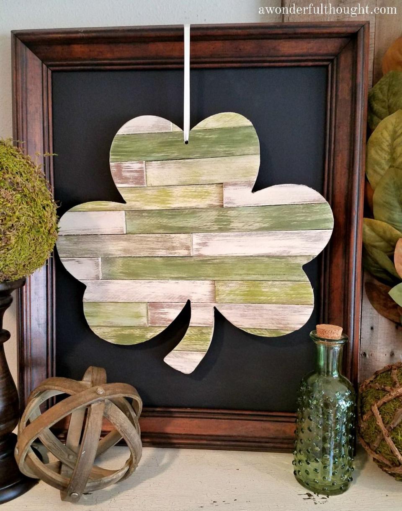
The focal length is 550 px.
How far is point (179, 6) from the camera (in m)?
0.745
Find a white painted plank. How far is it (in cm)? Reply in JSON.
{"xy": [261, 243], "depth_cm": 69.1}
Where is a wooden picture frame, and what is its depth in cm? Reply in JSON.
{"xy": [207, 52], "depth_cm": 68.8}
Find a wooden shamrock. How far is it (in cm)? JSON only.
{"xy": [194, 237], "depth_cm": 70.0}
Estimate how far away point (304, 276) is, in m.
0.690
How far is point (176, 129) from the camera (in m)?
0.691
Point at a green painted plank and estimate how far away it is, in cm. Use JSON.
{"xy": [205, 268], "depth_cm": 70.1}
